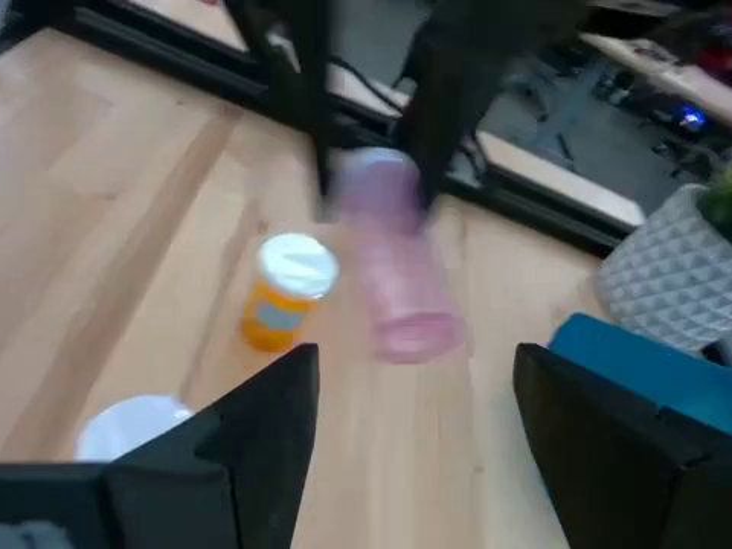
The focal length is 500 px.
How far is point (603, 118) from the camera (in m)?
3.763
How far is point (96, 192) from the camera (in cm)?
34.2
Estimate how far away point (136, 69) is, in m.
0.454
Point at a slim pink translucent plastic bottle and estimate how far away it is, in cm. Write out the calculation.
Pixel: (398, 269)
Endpoints: (366, 149), (425, 361)
Apparent size = √((425 - 366)² + (361 - 149)²) = 220 px
True size ≈ 6.6 cm
Depth = focal length · true size / apparent size = 500 · 6.6 / 220 = 15.0 cm
